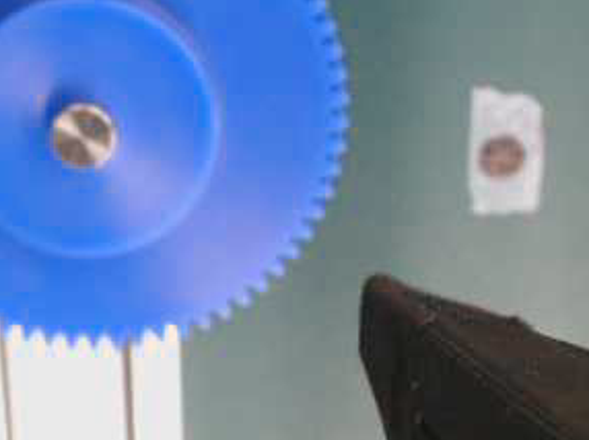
Prompt: Any idea how wide the shaft is? [inches] Use a full sentence.
Response: Width-wise, the shaft comes in at 0.5 inches.

Prompt: What's the camera depth reading for the shaft? [inches] Use a full sentence.
Response: Measured from the camera, the shaft is 9.7 inches away.

